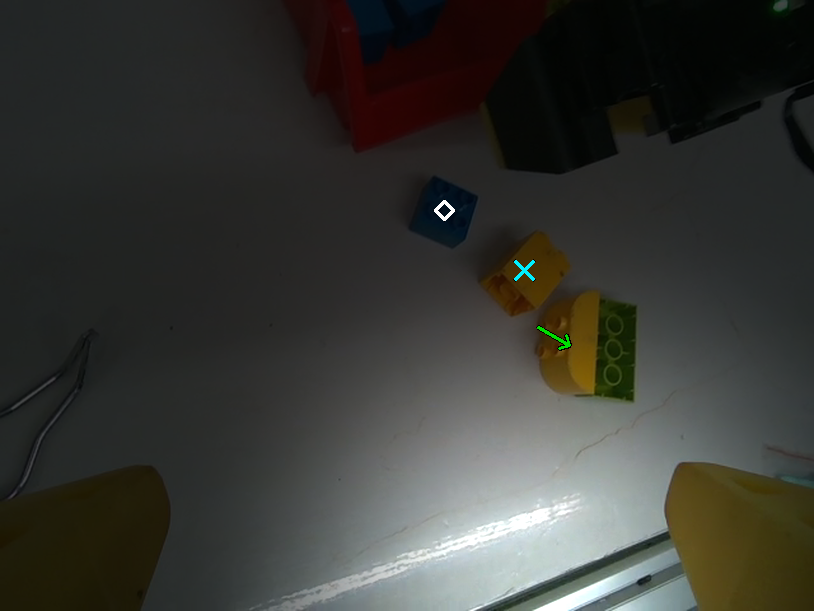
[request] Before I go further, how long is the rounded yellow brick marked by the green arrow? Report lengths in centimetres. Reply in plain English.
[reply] Estimated 5.8 cm.
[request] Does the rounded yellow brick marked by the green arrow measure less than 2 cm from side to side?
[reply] no
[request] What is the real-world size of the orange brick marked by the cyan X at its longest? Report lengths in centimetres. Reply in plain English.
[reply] 4.9 cm end to end.
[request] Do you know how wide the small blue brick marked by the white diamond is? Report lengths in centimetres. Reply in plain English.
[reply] Just about 3.3 cm.
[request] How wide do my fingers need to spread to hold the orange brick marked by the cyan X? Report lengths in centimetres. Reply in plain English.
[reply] About 3.2 cm.
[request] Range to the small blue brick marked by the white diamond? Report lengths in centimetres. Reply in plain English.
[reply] About 29.6 cm.
